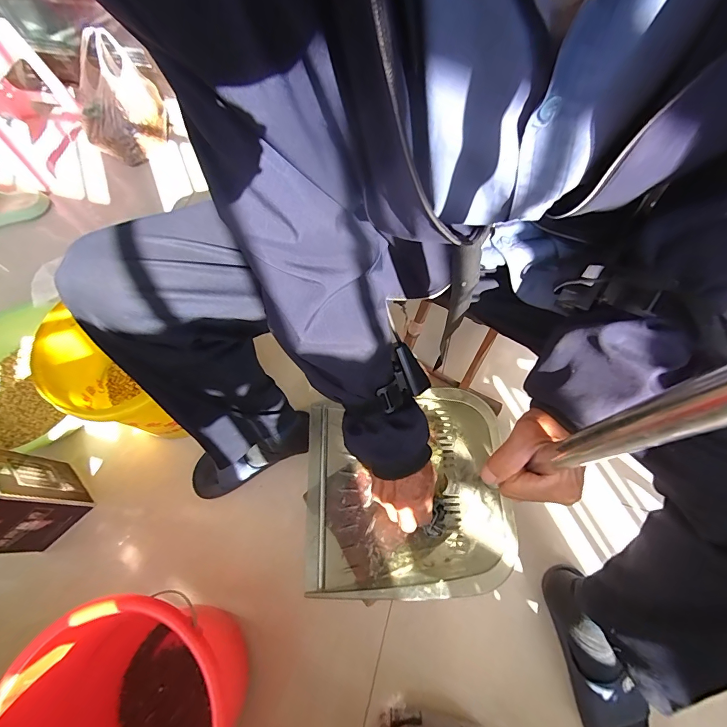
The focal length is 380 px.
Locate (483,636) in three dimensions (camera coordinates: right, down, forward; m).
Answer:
(0.204, 0.464, 0.649)

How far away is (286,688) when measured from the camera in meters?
0.638

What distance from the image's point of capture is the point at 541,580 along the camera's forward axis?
2.182 ft

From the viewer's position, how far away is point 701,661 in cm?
39.3

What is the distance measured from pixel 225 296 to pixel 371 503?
0.351 meters

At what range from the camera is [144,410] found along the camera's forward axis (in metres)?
0.597

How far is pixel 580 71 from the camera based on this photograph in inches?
7.42

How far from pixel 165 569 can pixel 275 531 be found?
19.7 centimetres

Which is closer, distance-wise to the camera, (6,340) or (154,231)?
(154,231)

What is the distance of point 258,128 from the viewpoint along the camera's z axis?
0.213 metres

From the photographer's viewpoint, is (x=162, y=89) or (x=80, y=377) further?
(x=162, y=89)

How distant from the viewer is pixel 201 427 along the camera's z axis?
0.560 m

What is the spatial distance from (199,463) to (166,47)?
0.698 m

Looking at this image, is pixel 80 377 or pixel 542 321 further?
pixel 80 377

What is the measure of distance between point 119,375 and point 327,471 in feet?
1.598

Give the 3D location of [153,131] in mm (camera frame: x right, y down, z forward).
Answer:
(-604, -665, 1096)

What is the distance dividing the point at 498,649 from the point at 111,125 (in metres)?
1.524

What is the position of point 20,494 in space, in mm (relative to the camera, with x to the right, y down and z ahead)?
(-535, 204, 594)

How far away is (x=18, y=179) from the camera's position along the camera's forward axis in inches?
43.64

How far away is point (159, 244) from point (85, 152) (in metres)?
1.118

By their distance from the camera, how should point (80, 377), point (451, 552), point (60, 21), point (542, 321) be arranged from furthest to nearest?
point (60, 21)
point (80, 377)
point (451, 552)
point (542, 321)

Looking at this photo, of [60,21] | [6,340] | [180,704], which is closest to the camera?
[180,704]

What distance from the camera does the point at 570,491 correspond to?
1.029ft
